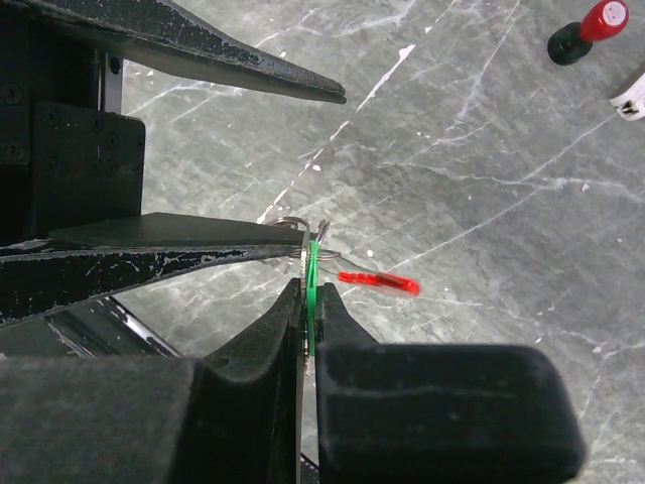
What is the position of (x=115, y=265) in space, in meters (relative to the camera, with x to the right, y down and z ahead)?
(-0.062, 0.008, 0.113)

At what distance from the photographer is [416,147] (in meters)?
0.446

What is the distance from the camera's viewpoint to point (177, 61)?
0.381 feet

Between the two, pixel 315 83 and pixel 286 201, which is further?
pixel 286 201

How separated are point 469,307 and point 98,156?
41.4 centimetres

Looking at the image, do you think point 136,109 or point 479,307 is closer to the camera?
point 136,109

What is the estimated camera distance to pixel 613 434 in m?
0.476

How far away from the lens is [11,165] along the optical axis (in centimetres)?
11.4

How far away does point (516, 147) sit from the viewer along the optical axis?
45.3 centimetres

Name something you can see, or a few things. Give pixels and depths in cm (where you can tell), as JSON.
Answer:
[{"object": "red-and-black knob", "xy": [590, 28], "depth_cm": 39.3}, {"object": "red key", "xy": [380, 281]}, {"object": "green key", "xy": [313, 264], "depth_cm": 12.4}, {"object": "grey keyring", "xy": [290, 223]}]

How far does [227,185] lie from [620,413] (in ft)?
1.769

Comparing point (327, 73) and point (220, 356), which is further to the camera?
point (327, 73)

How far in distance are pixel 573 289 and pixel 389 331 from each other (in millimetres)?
226

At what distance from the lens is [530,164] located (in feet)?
1.493

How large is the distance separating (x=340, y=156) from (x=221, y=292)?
0.656 feet

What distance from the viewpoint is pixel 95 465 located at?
2.9 centimetres

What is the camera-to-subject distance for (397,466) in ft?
0.096

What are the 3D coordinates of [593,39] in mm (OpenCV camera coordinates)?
(269, -204, 400)
